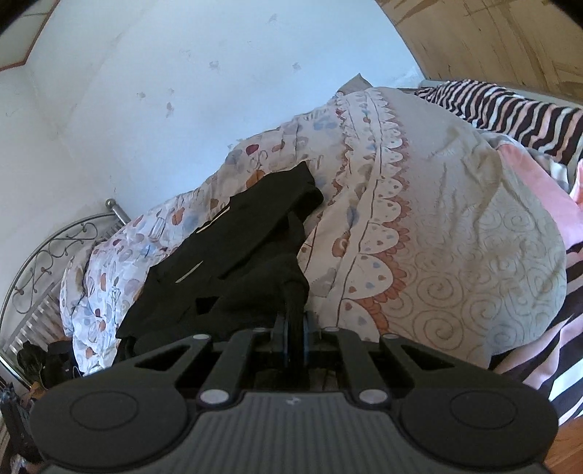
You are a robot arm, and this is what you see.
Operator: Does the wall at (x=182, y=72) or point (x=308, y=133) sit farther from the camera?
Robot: wall at (x=182, y=72)
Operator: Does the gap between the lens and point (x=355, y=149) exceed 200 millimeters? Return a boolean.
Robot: true
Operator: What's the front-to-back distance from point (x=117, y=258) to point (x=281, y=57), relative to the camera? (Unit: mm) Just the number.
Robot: 430
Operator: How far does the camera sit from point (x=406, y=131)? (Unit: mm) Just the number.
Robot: 411
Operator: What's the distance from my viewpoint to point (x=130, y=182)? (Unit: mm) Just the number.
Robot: 1750
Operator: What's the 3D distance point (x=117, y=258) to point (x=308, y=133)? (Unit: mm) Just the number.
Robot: 744
